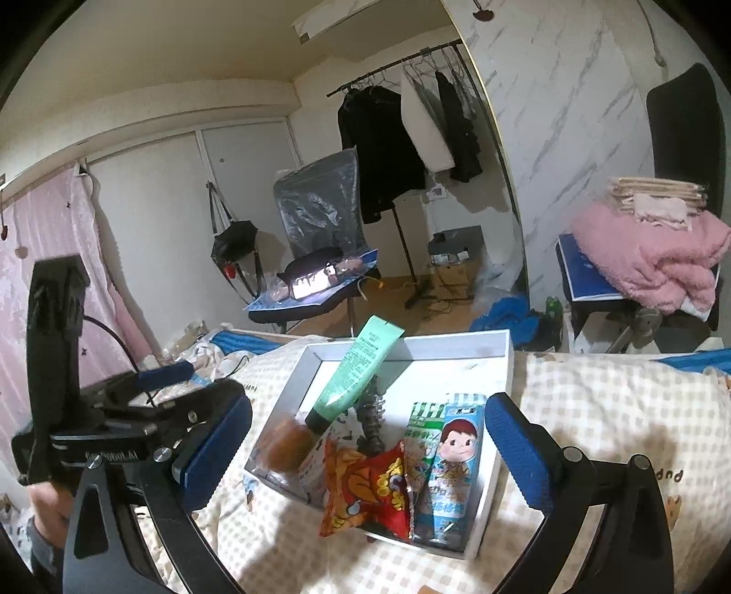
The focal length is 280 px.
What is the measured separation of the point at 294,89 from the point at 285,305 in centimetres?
189.2

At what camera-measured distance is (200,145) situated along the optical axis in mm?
1320

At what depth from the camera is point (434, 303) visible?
167.1 centimetres

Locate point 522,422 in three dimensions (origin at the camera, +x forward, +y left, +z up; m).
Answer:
(0.082, -0.053, -0.038)

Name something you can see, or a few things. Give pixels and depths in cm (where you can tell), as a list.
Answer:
- round wrapped bun (285, 440): 26.8 cm
- red-orange snack bag (370, 489): 17.5 cm
- white open box (488, 476)
- green pack (423, 429): 23.8 cm
- green tube (353, 374): 29.2 cm

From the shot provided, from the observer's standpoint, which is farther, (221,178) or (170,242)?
(221,178)

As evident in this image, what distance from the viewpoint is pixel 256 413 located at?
0.395m

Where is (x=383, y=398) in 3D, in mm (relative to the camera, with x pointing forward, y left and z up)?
(298, -16, -93)

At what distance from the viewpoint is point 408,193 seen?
1713 mm

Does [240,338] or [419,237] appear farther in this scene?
[419,237]

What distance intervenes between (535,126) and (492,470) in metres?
1.132

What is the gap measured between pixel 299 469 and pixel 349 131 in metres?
1.515

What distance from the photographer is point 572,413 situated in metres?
0.174

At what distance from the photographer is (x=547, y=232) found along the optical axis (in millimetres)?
941

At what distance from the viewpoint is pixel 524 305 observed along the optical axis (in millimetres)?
1159

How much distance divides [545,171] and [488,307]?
0.751 meters

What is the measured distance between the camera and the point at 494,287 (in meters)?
1.386

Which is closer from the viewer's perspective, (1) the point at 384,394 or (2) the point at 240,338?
(1) the point at 384,394
